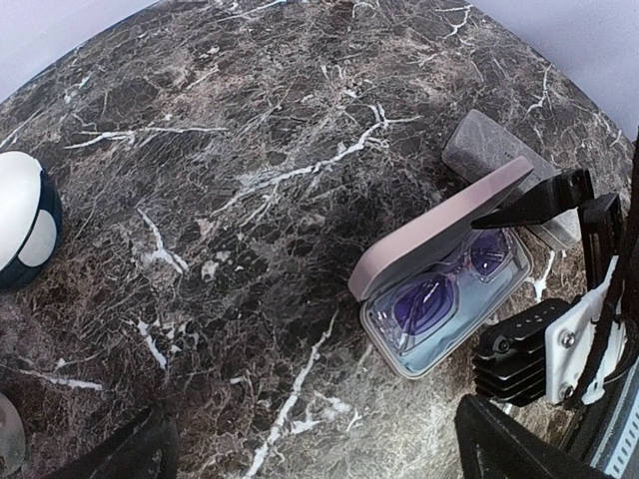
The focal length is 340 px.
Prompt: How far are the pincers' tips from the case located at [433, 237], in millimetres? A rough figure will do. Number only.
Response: 126

